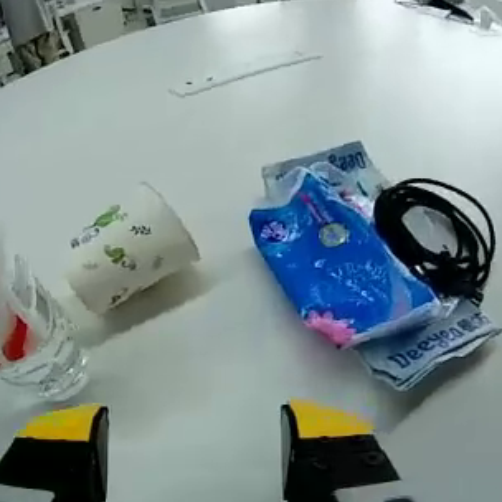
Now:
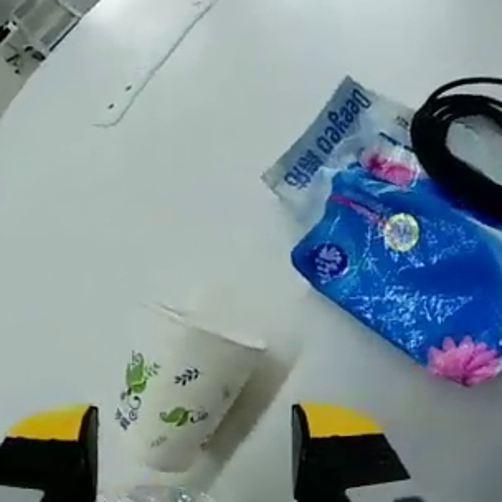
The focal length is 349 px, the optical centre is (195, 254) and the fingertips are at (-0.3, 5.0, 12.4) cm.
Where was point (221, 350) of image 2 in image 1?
[175, 229]
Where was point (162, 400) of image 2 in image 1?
[113, 237]
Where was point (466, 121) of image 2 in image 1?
[428, 211]
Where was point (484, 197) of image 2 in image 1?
[405, 248]
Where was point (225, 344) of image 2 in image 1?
[180, 228]
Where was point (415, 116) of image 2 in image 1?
[388, 188]
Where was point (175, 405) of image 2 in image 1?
[120, 245]
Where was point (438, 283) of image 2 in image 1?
[342, 278]
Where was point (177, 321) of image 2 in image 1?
[158, 195]
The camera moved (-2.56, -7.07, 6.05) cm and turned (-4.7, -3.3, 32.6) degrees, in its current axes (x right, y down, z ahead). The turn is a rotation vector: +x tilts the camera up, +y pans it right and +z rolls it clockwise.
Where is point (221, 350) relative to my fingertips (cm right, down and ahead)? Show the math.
Same point in image 1: (175, 229)
Lens distortion: small
Corrected for the turn = (175, 229) rotated by (4.7, 3.3, -32.6) degrees = (176, 211)
Shift in y = 211 - 350 = -139 px
Pixels from centre = 211 - 254 = -43 px
Depth = (focal length · move down - pixels from centre · move ahead) / shift = (349 · (-7.07) - (-43) · 6.05) / (-139) = (-2467.43 - (-260.15)) / (-139) = -2207.28 / (-139) = 15.9 cm
Right of the camera = (x - centre x) · depth / focal length = (221 - 195) · 15.9 / 349 = 1.2 cm
Down from the camera = (y - centre y) · depth / focal length = (350 - 254) · 15.9 / 349 = 4.4 cm
Offset = (right, down, depth) - fingertips = (1.2, 4.4, 15.9) - (-0.3, 5.0, 12.4) = (1.5, -0.6, 3.5) cm
If I closed now, would that point be between the fingertips? no
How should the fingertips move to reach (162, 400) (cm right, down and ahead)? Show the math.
Same point in image 1: (113, 237)
Lens distortion: small
Corrected for the turn = (113, 237) rotated by (4.7, 3.3, -32.6) degrees = (129, 251)
Shift in y = 251 - 400 = -149 px
Pixels from centre = 251 - 254 = -3 px
Depth = (focal length · move down - pixels from centre · move ahead) / shift = (349 · (-7.07) - (-3) · 6.05) / (-149) = (-2467.43 - (-18.15)) / (-149) = -2449.28 / (-149) = 16.4 cm
Right of the camera ≈ -1.7 cm
Down from the camera ≈ 7.3 cm
Offset = (right, down, depth) - fingertips = (-1.7, 7.3, 16.4) - (-0.3, 5.0, 12.4) = (-1.4, 2.3, 4.0) cm
If I closed now, would that point be between the fingertips? no
